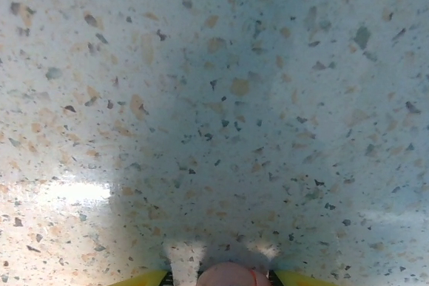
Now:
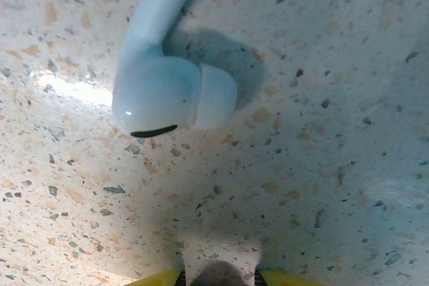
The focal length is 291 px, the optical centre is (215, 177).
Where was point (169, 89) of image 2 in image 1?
out of view
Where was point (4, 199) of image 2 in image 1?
out of view
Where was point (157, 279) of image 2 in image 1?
on the gripper
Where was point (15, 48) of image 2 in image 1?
out of view
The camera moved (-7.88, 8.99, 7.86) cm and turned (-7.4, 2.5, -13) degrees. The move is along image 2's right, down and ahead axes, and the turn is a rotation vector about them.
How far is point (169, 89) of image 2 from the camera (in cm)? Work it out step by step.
Match in image 1: out of view, so can't triangulate
Estimated depth ≈ 4.8 cm
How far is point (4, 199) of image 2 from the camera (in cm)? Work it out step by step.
Match in image 1: out of view, so can't triangulate
Estimated depth ≈ 8.2 cm
